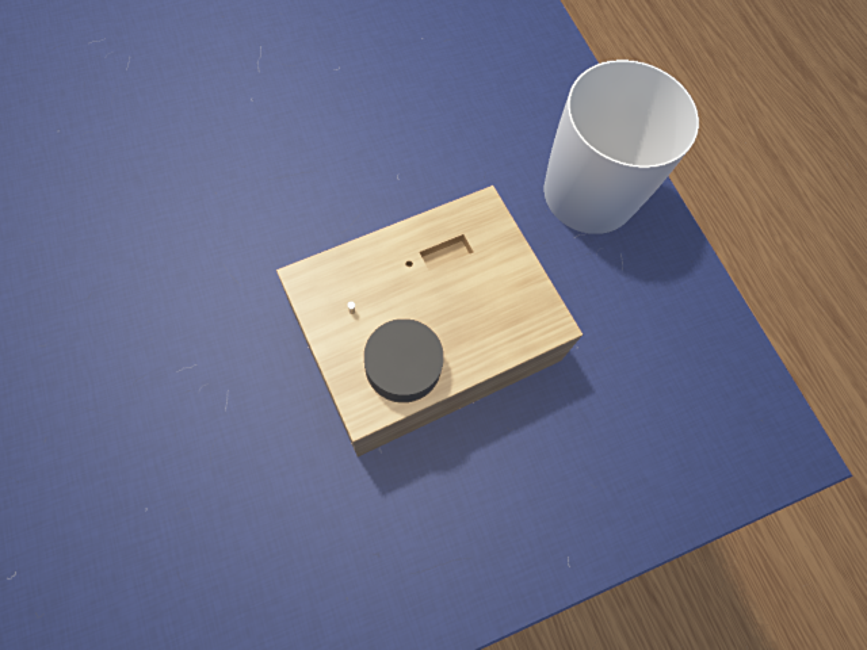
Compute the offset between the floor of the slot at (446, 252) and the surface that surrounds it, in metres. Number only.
0.01

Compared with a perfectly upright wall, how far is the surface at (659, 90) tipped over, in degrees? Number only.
1

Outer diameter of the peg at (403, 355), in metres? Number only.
0.05

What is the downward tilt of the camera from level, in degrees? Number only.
68

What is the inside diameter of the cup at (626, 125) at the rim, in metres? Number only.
0.10

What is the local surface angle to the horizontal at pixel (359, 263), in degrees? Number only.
0

